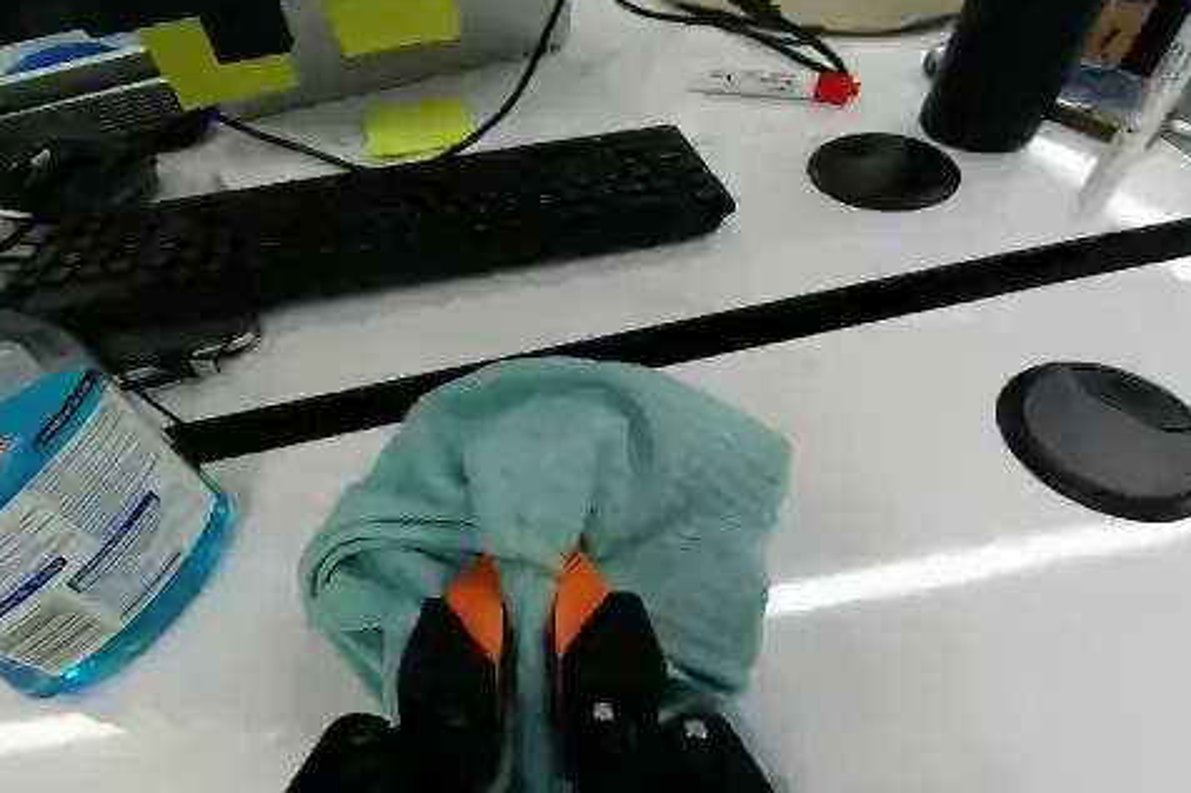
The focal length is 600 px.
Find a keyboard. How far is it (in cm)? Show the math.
Location: (376, 231)
Edges: (8, 290), (711, 173)
Span in pixels = √((711 − 8)² + (290 − 173)²) = 713 px
Real span ≈ 43.2 cm
Depth = focal length × real span ÷ span in pixels = 600 × 43.2 ÷ 713 = 36.4 cm
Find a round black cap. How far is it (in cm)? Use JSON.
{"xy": [1114, 441], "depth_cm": 26.1}
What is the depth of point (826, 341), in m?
0.318
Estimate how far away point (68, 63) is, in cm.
61.7
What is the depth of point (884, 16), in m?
0.491
